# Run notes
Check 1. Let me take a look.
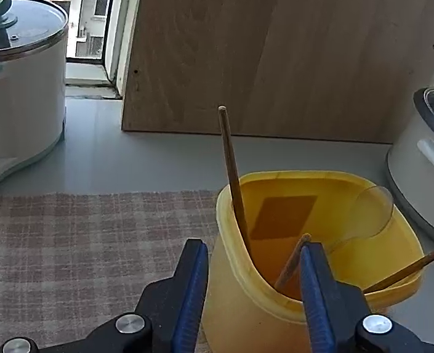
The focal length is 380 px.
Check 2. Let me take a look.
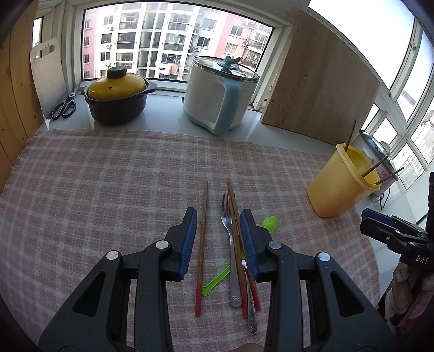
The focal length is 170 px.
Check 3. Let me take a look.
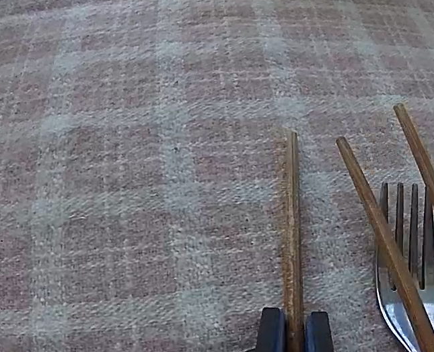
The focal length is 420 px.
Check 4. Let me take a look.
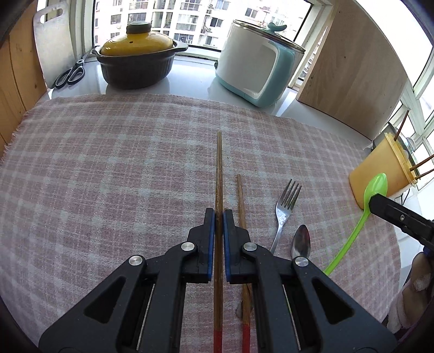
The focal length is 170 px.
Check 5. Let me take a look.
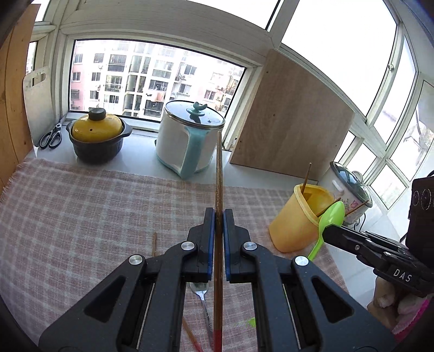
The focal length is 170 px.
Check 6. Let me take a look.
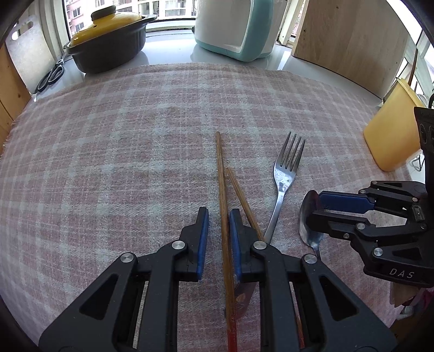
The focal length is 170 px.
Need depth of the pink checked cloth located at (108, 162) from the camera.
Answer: 13.4 centimeters.
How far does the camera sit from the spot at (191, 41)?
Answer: 28.2 centimeters.
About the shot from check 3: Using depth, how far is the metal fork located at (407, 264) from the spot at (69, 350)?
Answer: 11.7 centimeters.
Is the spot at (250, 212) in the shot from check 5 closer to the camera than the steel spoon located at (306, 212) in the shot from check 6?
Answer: No.
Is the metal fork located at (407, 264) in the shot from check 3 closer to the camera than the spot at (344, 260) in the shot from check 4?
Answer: Yes.
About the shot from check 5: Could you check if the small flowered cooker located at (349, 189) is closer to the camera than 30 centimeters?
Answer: No.
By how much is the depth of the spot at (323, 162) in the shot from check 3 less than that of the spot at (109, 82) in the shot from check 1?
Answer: 39.9 centimeters.
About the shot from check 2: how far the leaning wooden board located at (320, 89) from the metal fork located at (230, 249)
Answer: 55.3 centimeters.
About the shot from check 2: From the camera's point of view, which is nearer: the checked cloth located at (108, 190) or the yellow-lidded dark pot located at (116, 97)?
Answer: The checked cloth.
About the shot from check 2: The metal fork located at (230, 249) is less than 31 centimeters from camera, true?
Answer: Yes.
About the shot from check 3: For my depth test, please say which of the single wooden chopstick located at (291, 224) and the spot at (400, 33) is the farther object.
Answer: The spot at (400, 33).
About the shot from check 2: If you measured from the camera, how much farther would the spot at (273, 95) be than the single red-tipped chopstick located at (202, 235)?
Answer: 21.7 centimeters.
